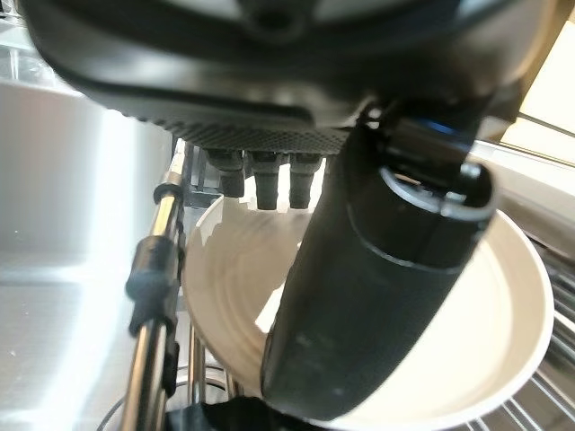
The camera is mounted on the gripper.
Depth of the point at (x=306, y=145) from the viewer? Approximately 7.2 cm.
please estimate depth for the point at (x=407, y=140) Its depth is about 4.7 cm.
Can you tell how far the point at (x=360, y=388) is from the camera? 7.2 cm from the camera.
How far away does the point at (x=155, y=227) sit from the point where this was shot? Somewhere near 11.9 cm.
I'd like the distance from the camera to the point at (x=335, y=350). 6.6 cm from the camera.
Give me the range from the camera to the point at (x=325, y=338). Around 6.5 cm.
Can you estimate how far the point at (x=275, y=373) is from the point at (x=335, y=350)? Just about 2.4 cm.
